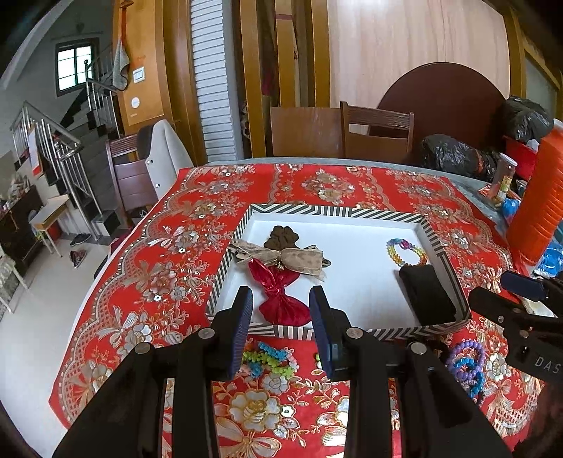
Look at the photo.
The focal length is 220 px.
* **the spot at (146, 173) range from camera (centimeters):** 87.3
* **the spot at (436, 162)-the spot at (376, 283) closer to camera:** spot at (376, 283)
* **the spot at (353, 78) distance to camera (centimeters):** 89.9
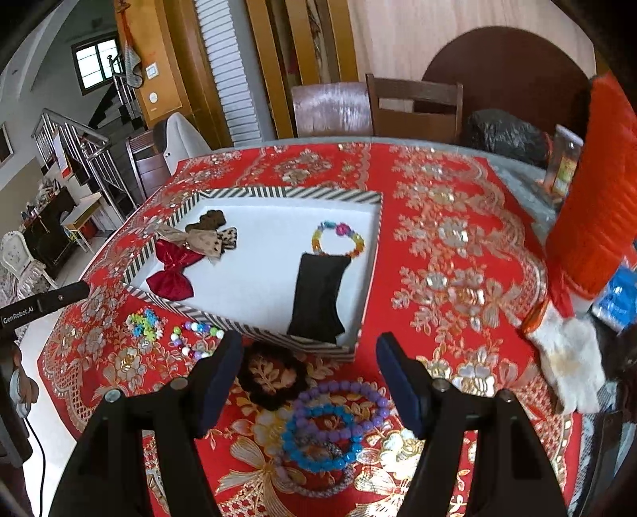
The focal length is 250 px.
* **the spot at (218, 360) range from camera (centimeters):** 8.5
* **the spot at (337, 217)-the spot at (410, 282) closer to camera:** spot at (410, 282)
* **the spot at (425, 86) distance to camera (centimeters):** 63.6
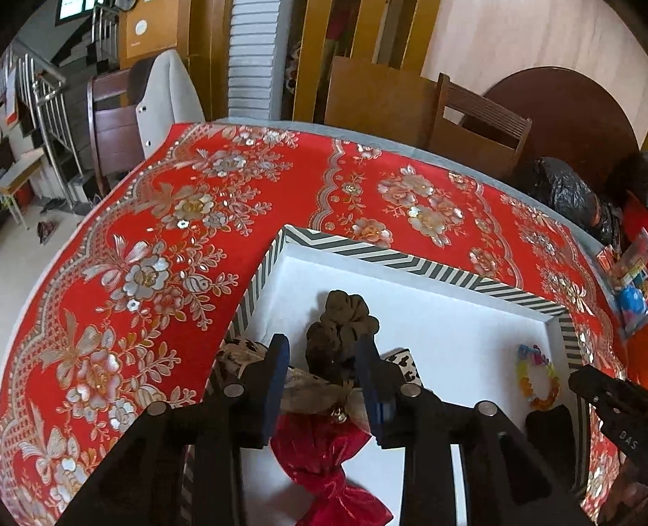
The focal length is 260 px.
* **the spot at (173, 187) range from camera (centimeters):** 28.5
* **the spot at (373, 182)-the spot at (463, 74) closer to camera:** spot at (373, 182)
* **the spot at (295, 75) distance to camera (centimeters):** 86.5
